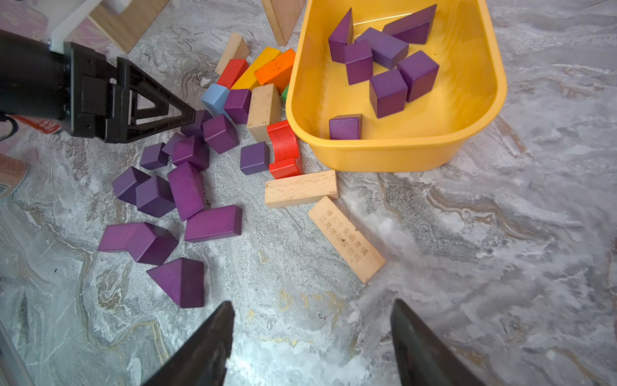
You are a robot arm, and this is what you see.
Depth check: which is nearer the camera, the bin at column 384, row 156 or the remainder at column 187, row 191?
The bin.
Which is farther out, pixel column 454, row 83 or pixel column 60, row 302?
Pixel column 60, row 302.
in the picture how much farther away pixel column 152, row 206 is than pixel column 276, row 361
Report lengths in mm.
Approx. 73mm.
